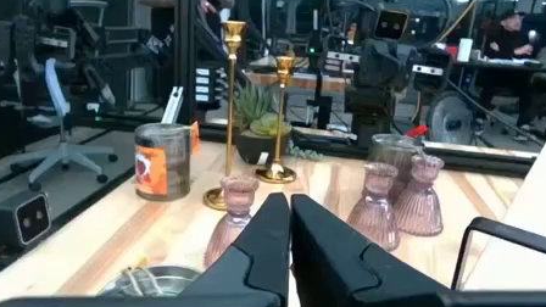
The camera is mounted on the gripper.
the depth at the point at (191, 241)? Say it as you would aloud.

Forty-five centimetres

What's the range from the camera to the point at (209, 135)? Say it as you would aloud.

Eighty centimetres

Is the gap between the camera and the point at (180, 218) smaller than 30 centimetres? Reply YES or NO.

NO

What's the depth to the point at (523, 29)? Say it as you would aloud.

Three hundred fifty-seven centimetres

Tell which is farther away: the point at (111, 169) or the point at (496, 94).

The point at (496, 94)

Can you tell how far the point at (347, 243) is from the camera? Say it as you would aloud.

Eight centimetres

